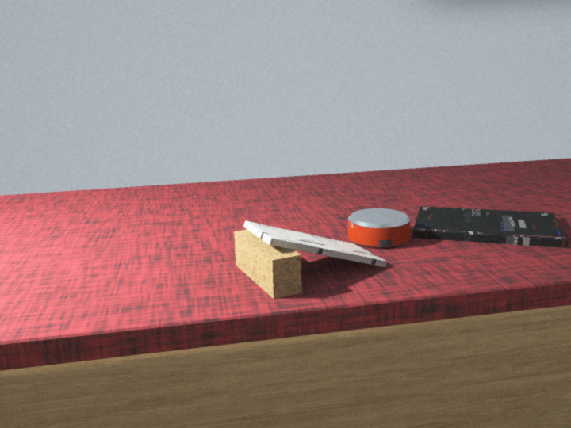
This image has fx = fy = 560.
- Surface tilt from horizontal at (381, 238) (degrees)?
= 90
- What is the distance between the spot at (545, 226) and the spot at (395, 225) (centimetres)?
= 22.5
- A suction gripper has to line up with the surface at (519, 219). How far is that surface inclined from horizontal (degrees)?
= 0
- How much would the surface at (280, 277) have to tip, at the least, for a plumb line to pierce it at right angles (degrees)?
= 90
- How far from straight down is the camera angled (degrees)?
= 74
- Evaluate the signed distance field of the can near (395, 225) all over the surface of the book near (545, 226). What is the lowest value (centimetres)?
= 0.6
